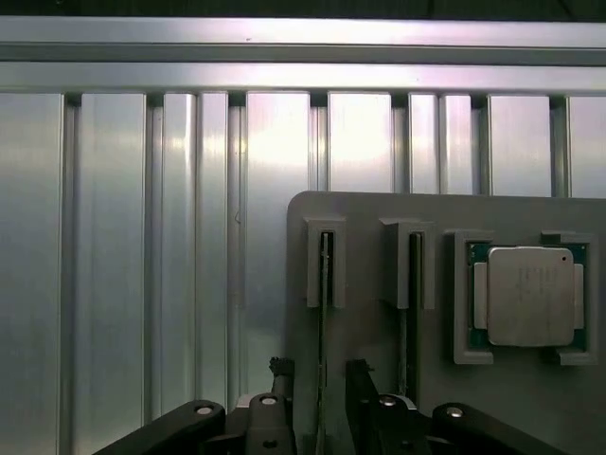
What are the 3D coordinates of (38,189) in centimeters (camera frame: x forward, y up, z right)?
(17.5, 2.0, -12.5)

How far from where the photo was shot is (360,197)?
0.573 ft

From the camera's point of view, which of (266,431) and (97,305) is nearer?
(266,431)

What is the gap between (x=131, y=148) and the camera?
0.582 ft

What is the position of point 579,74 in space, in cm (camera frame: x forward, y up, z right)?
(18.5, 7.9, 13.9)

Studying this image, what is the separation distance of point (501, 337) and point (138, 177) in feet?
0.59

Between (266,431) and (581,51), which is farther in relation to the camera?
(581,51)

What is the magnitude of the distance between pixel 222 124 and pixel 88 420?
0.500 ft

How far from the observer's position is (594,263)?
16.3 centimetres

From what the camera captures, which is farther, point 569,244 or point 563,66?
point 563,66

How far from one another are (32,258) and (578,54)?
28.5cm

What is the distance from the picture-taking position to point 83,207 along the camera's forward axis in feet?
0.58

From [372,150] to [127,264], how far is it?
0.13 meters

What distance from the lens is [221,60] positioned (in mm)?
182

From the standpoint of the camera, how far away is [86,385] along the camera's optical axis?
0.567 ft

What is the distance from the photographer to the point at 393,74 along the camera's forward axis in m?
0.18

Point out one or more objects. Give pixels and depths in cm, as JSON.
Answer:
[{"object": "silver chip", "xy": [528, 296], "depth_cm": 16.0}, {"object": "ram", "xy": [325, 275], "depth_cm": 15.0}]

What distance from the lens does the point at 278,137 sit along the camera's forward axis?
179mm
